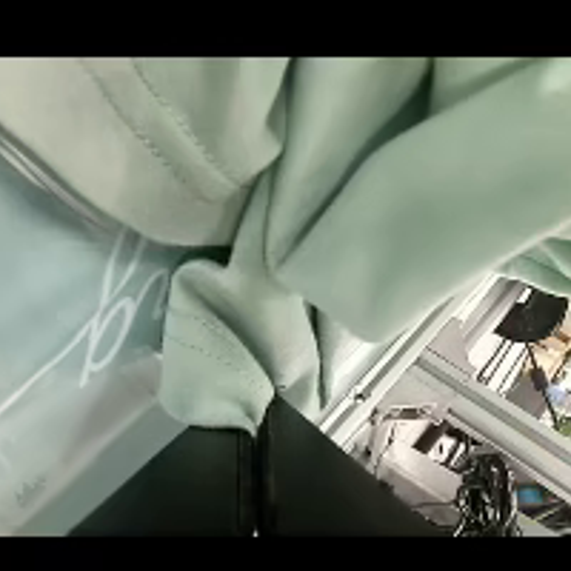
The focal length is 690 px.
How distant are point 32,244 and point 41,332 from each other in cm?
2.3

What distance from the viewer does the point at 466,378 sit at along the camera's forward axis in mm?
369

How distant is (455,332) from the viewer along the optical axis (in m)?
0.380

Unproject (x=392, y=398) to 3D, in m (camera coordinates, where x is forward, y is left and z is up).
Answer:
(0.362, -0.056, -0.060)

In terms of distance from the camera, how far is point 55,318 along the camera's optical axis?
13.2cm

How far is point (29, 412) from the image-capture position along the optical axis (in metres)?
0.143

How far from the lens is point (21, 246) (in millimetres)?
115

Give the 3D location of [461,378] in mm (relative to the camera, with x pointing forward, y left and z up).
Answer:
(367, -93, -50)

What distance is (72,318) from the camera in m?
0.137

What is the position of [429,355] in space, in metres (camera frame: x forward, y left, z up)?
(0.372, -0.078, -0.038)

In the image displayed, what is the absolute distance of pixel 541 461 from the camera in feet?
1.144

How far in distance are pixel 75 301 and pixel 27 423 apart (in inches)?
1.26

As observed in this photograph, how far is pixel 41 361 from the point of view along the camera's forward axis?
13.7 cm

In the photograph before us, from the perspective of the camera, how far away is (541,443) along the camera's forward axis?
35.0cm
